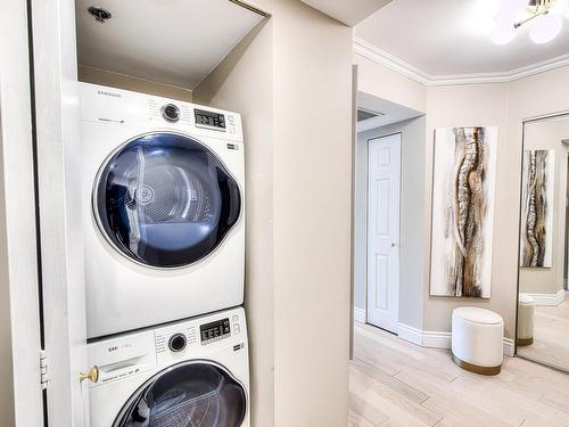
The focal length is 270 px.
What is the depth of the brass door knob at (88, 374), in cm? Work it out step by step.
Endpoints: (79, 374), (99, 374)
True size ≈ 4.7 cm
Apparent size = 99 - 79 = 20 px
Distance = focal length × true size / apparent size = 270 × 4.7 / 20 = 63.5 cm
